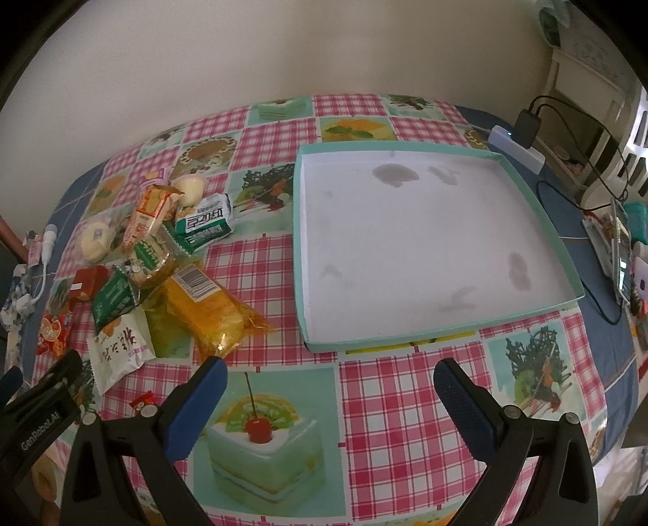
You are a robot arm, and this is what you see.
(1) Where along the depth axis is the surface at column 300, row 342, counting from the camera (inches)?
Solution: 7.2 inches
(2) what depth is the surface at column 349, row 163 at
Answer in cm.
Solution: 27.3 centimetres
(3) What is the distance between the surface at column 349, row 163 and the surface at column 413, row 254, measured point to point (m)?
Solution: 0.143 metres
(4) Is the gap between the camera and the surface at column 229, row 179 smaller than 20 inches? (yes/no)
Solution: yes
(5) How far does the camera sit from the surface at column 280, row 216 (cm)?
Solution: 24.3 centimetres
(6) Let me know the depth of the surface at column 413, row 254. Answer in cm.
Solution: 21.2 centimetres
